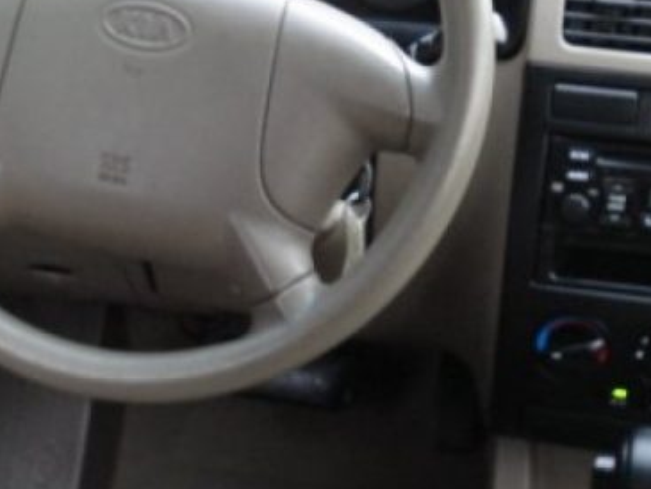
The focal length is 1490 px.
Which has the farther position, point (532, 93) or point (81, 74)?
point (532, 93)

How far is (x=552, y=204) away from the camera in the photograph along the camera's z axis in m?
1.59

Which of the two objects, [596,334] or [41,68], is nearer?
[41,68]

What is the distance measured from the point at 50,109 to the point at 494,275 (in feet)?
2.09

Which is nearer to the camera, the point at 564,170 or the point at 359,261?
the point at 359,261

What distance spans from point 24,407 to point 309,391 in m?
0.42

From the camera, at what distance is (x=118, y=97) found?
118 centimetres

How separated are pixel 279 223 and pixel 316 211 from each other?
0.11 feet

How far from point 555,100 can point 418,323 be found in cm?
40

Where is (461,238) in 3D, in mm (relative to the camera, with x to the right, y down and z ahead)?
(153, -7, 1697)

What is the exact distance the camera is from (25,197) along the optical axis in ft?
4.03

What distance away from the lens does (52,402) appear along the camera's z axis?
7.06 feet

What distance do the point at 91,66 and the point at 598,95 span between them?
0.60m

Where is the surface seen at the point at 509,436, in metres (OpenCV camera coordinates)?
(0.21, 0.22, 1.73)

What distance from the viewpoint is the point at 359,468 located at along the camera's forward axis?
90.8 inches

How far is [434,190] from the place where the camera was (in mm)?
1107

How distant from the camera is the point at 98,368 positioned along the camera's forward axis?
117 centimetres

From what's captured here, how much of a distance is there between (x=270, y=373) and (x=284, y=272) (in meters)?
0.08

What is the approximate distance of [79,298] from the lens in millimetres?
1834

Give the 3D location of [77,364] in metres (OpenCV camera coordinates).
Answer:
(-0.19, 0.09, 1.17)

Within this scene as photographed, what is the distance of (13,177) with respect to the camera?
1224mm
